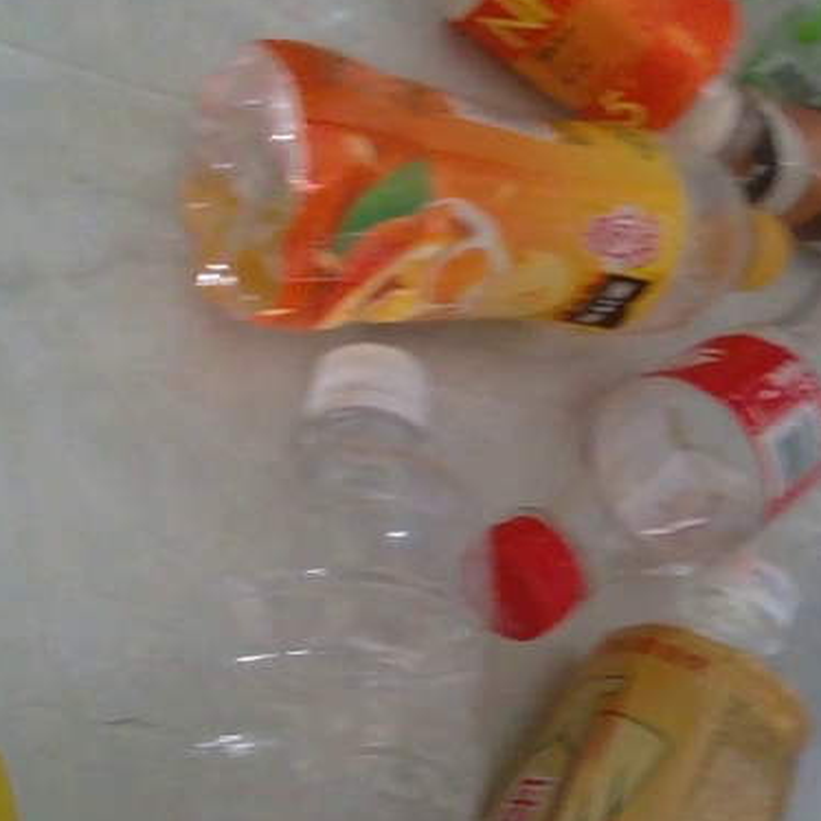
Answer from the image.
(1) A tool is carried from the orange-labelled bottle near 448,220 straight over to the red-and-gold bottle near 646,813. Does it head left or right in the picture?
Solution: right
(2) If this photo were printed on thin paper and viewed through the back against a light, would the orange-labelled bottle near 448,220 appear to the left or right of the red-and-gold bottle near 646,813?
Solution: right
(3) Printing this photo line by line beginning at the top, would the red-and-gold bottle near 646,813 start printing earlier than the red cap near 523,574?
Solution: no
